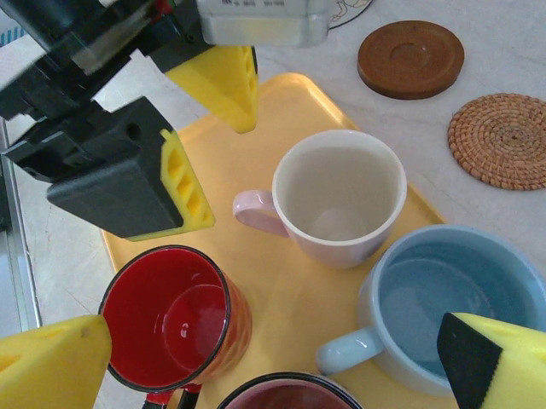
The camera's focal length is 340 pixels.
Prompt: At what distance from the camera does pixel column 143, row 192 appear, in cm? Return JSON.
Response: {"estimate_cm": 12.1}

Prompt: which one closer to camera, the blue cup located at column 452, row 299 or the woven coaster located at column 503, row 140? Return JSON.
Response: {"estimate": "blue cup"}

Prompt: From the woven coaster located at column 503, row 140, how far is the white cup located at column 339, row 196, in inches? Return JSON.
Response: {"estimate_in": 6.6}

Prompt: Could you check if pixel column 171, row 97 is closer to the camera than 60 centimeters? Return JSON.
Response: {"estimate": true}

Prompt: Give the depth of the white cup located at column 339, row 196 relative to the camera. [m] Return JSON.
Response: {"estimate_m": 0.280}

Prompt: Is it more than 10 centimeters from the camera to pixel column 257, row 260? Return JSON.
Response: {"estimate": true}

